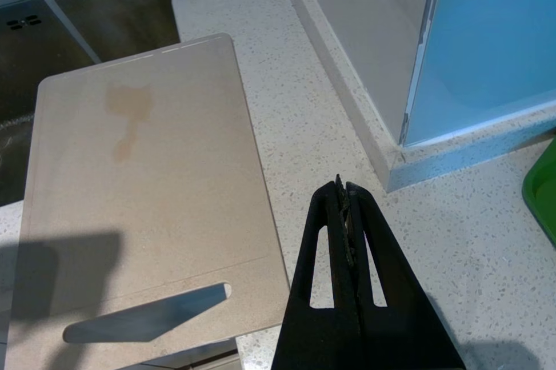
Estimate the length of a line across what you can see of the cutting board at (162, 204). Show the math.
Actual size ≈ 25.7 cm
Opposite edges: (20, 238), (264, 181)
Apparent size = √((264 - 20)² + (238 - 181)²) = 251 px
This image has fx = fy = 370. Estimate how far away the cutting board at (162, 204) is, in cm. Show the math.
Depth = focal length × actual size / apparent size = 370 × 25.7 / 251 = 37.9 cm
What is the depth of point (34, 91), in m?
0.709
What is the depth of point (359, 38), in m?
0.325
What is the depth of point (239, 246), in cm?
34.7
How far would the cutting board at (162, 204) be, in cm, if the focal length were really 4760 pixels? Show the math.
Depth = focal length × actual size / apparent size = 4760 × 25.7 / 251 = 487.4 cm
